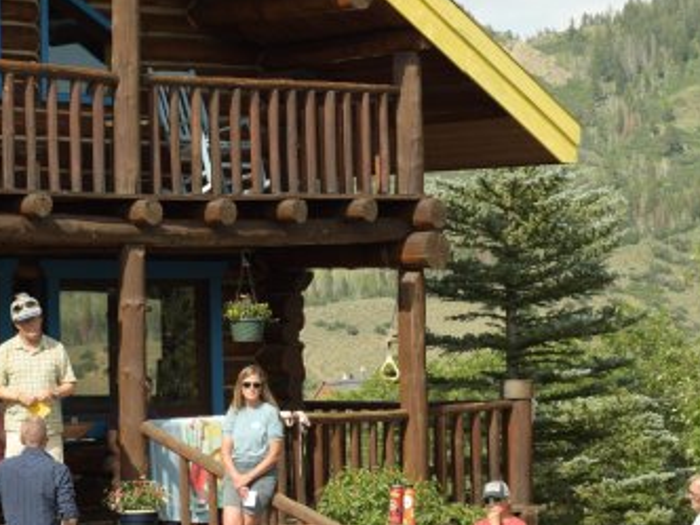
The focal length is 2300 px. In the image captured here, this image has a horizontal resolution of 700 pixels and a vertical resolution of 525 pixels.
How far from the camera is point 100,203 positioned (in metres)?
18.3

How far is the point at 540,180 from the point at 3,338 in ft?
51.7

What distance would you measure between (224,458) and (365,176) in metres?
3.55

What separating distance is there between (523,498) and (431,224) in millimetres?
2902

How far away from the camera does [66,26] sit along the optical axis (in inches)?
824

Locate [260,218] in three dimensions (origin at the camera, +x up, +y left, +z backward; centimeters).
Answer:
(37, 75, -1933)

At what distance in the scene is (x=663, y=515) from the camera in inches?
1391

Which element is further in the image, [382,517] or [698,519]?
[382,517]

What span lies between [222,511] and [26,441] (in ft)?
10.3

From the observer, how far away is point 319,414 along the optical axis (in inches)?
756

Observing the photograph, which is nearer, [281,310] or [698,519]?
[698,519]

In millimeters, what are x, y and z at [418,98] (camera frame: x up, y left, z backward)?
(1425, -590, -20070)

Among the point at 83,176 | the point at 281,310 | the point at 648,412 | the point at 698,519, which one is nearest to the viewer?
the point at 698,519

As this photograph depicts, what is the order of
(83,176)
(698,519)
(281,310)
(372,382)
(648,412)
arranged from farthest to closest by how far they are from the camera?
(372,382) > (648,412) > (281,310) > (83,176) > (698,519)

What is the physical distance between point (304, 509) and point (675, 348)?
32.0 metres

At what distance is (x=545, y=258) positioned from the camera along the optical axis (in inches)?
1392

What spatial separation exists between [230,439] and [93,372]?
15.1 ft

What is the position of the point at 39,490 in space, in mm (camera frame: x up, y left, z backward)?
(-1441, 1961, -14454)

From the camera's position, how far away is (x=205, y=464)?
17.4 meters

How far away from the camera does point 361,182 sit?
19.8 meters

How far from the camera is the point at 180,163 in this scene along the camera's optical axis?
61.6 feet

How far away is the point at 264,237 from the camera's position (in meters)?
19.2

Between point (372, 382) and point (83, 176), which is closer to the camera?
point (83, 176)
